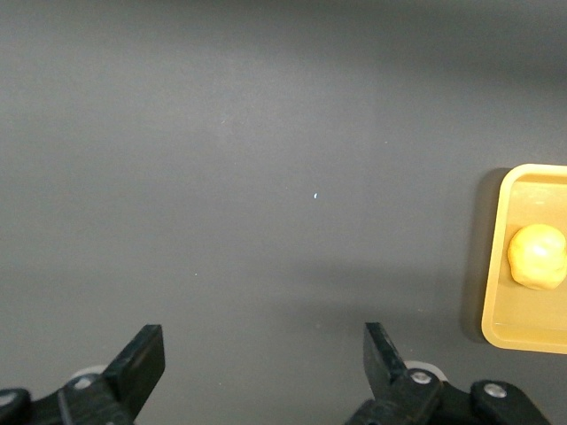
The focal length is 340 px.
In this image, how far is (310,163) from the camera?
50.2 centimetres

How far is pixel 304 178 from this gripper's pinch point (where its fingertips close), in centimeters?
36.2

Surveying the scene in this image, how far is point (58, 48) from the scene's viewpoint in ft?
1.651

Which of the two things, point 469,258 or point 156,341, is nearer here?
point 156,341

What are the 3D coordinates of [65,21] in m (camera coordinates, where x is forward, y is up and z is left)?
(0.499, 0.285, 0.324)

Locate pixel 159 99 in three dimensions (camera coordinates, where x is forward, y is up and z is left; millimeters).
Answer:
(503, 172, 187)

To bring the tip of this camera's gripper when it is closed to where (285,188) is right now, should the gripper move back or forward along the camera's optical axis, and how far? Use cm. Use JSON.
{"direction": "forward", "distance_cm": 34.3}

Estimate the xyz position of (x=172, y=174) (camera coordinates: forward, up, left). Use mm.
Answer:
(514, 62, 171)

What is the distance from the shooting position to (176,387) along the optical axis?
55.0 cm

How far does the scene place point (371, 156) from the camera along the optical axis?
496 mm

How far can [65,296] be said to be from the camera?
21.39 inches

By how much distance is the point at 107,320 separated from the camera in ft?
1.785

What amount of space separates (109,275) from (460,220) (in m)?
0.540

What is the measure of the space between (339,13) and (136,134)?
0.341 metres

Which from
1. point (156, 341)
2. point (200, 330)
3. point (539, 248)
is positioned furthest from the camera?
point (200, 330)

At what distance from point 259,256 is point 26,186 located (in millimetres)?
378

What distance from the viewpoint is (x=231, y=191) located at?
20.16 inches

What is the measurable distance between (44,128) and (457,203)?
2.056 ft

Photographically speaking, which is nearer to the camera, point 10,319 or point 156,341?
point 156,341

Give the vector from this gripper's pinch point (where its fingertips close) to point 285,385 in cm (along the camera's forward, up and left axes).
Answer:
(37.6, -20.6, -0.9)

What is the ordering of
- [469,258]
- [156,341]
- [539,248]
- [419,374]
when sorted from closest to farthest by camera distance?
1. [419,374]
2. [156,341]
3. [539,248]
4. [469,258]

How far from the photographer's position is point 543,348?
0.486m

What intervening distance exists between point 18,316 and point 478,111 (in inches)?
30.51

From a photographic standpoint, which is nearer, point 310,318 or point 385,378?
point 385,378

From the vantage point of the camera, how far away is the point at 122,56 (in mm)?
500

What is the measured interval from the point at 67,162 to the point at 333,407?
0.562 m

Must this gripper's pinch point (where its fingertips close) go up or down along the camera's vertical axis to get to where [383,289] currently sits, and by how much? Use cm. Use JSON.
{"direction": "down", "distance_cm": 4.7}
